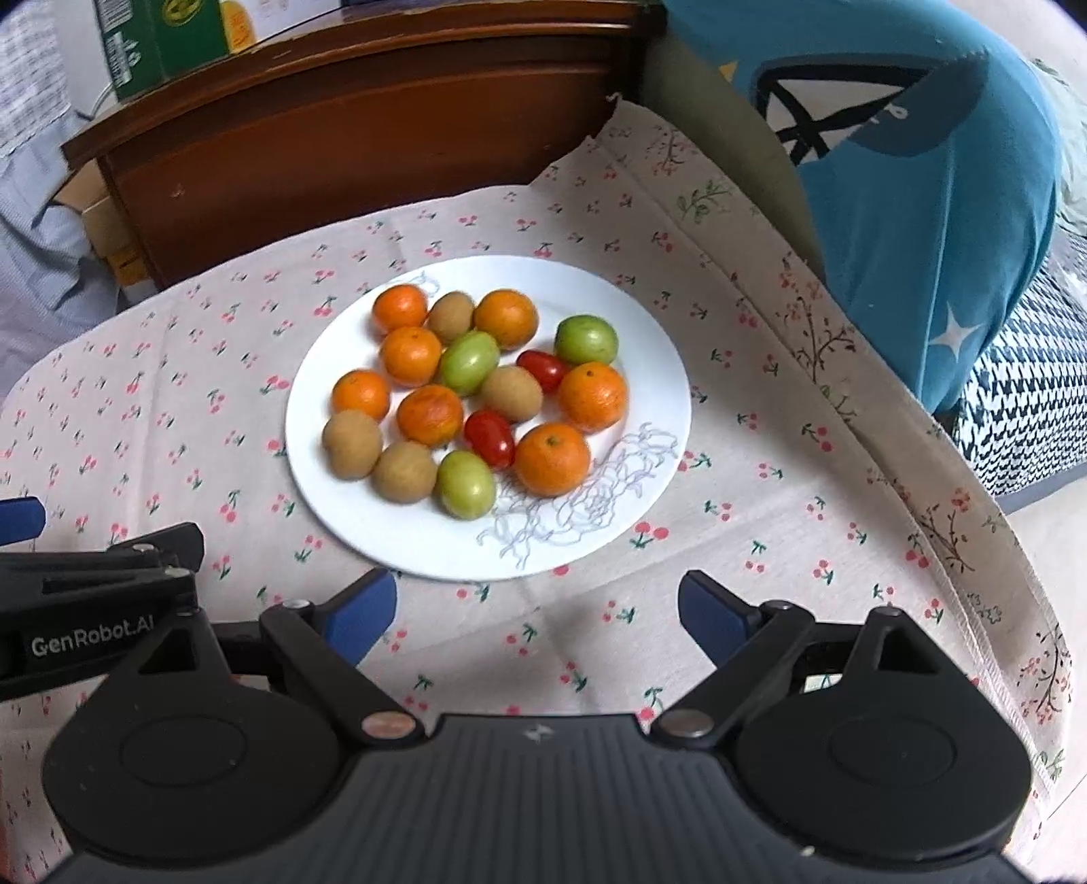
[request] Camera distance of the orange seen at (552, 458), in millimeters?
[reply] Its depth is about 208 mm.
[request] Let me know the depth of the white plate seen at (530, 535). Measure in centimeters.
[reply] Close to 20.7 cm.
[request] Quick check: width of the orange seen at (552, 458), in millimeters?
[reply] Somewhere near 32 mm.
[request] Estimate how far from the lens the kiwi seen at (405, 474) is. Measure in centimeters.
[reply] It's 20.5 cm away.
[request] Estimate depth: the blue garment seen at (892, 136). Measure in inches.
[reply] Depth: 5.1 in.
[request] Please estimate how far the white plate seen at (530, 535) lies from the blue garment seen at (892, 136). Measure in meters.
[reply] Close to 0.224 m.
